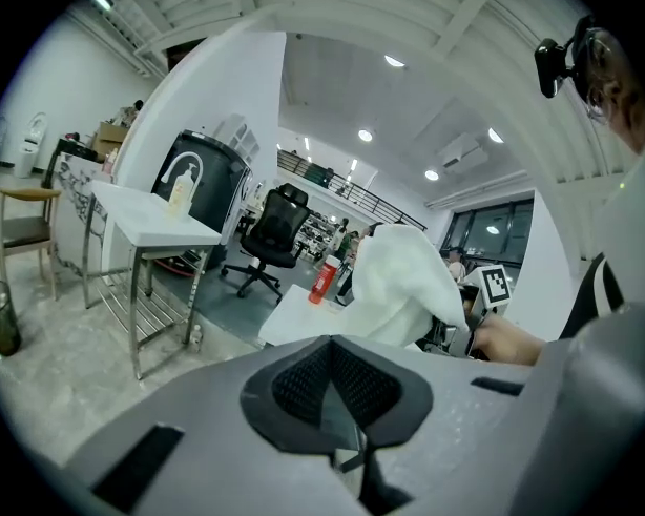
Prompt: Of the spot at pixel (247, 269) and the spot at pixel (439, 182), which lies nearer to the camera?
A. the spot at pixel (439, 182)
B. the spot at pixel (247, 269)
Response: B

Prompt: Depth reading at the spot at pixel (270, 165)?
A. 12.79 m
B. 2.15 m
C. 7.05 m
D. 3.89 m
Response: D

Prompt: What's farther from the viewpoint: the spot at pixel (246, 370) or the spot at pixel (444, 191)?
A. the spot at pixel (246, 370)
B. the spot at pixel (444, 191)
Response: B

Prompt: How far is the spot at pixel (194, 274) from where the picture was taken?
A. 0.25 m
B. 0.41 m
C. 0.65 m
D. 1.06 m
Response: D

